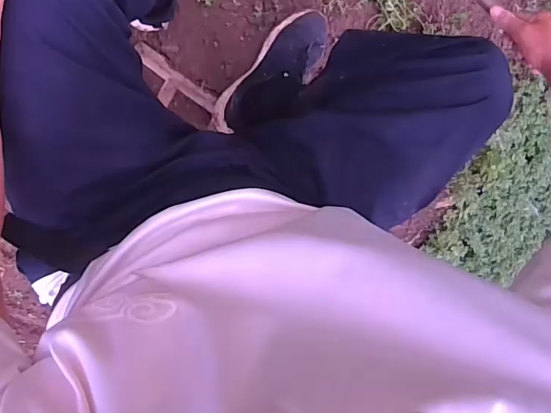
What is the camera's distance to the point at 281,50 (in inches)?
28.82

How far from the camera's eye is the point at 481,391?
19.6 centimetres

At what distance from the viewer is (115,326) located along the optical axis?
231mm

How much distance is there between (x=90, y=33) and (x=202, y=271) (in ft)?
0.60

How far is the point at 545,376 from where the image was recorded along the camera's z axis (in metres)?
0.20

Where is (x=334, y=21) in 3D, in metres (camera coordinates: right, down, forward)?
(0.115, -0.332, 0.788)

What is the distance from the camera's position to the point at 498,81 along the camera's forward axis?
44.6 cm

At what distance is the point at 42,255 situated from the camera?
41.5 centimetres

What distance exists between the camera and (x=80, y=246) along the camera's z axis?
16.07 inches

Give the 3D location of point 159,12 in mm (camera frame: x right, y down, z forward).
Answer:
(-170, -287, 623)

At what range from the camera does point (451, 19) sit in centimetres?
89.9

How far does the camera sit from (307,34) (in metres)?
0.75

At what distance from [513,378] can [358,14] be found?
767mm

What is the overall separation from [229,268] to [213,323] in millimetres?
62

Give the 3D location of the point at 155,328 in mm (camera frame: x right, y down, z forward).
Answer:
(-62, 67, 235)
